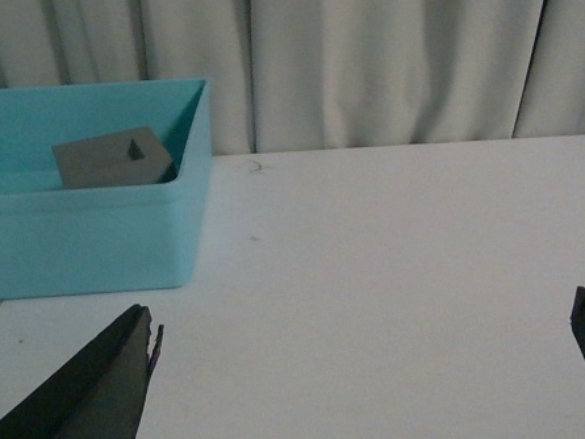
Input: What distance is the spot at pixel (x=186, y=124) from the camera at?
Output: 58.5 cm
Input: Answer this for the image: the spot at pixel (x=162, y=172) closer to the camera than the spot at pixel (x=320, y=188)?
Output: Yes
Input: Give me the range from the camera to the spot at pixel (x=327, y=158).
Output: 61.5 cm
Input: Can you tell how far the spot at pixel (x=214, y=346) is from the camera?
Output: 38.5 cm
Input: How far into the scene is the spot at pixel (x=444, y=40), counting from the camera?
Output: 57.3 cm
